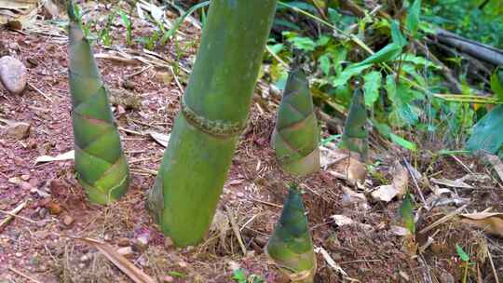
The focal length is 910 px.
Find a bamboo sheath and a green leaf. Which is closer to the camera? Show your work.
Bamboo sheath: pixel (94, 125), depth: about 141.2 cm
Green leaf: pixel (383, 55), depth: about 197.1 cm
Comparison: 141.2 < 197.1
Closer to the camera: bamboo sheath
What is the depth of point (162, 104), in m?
1.914
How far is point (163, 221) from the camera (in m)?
1.442
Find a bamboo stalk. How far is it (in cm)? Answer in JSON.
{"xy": [296, 128], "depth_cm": 167.2}
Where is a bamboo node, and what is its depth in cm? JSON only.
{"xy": [211, 124], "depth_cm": 133.9}
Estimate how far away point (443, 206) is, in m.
1.843
